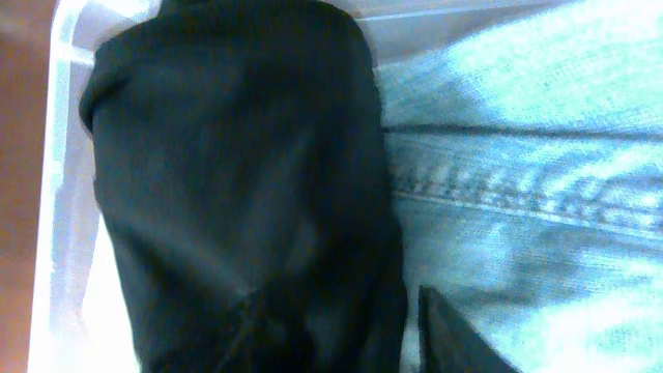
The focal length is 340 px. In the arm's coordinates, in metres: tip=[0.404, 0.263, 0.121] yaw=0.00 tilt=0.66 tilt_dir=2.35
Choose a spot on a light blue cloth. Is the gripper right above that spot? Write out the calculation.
Light blue cloth: pixel (528, 169)
Where the gripper would land: (327, 308)
Gap right in the picture ≈ 0.050 m
Gap up in the picture ≈ 0.039 m
Picture right, in the arm's axes = (cos(yaw), sin(yaw)) = (cos(0.00), sin(0.00)) = (1.000, 0.000)
Picture up, in the arm's axes = (-sin(yaw), cos(yaw)) = (0.000, 1.000)
Move = gap right × picture right + gap up × picture up = 0.050 × (1.000, 0.000) + 0.039 × (0.000, 1.000) = (0.050, 0.039) m
Goal = tip + move = (0.404, 0.263) + (0.050, 0.039) = (0.454, 0.302) m
Distance to move = √(0.050² + 0.039²) = 0.063 m
Lined up (within 0.02 m)? 0.063 ≥ 0.02, so no
